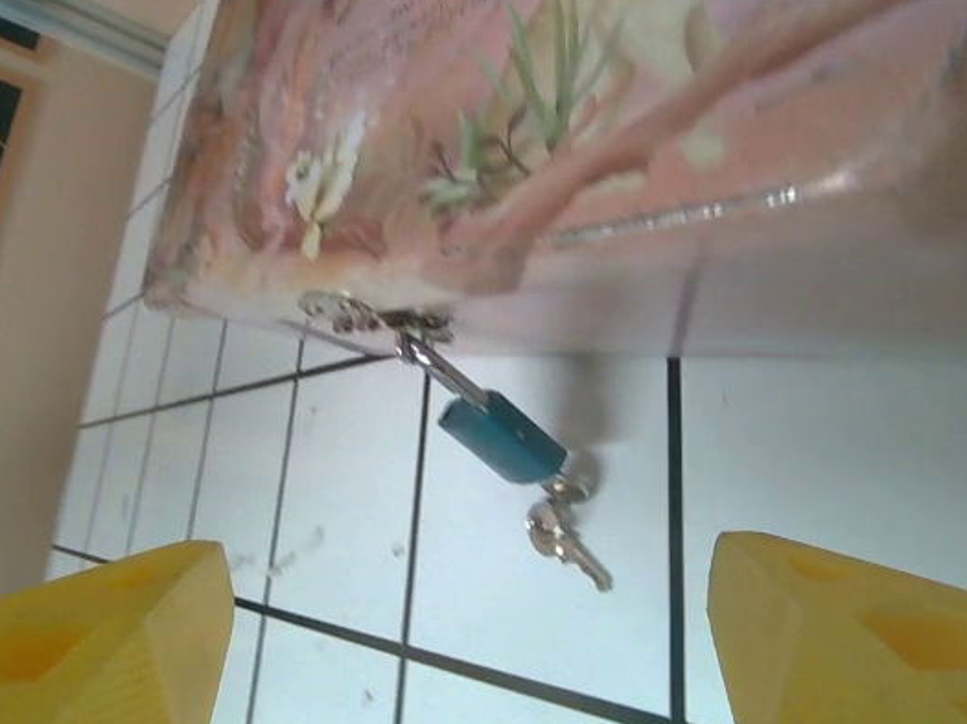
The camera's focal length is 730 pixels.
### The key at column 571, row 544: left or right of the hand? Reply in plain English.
Right!

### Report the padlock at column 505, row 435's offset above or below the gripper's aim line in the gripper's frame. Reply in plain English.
Move 3.2 cm down.

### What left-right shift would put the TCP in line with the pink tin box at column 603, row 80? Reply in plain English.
About 1.8 cm right, I think.

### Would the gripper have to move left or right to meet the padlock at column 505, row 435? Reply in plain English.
Should be right.

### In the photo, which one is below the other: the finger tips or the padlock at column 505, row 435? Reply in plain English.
The finger tips appear below the padlock at column 505, row 435 in the photo.

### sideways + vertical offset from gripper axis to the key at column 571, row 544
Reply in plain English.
It's 2.8 cm right and 6.6 cm down.

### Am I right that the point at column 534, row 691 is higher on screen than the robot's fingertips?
No.

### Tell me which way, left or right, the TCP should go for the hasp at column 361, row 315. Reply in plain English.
My answer: left.

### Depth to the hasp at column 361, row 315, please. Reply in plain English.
Somewhere near 15.6 cm.

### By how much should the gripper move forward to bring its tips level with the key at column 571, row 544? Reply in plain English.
Looks like 7.2 cm.

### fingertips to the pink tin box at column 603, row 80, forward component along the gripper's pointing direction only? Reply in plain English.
Roughly 3.0 cm ahead of the tips.

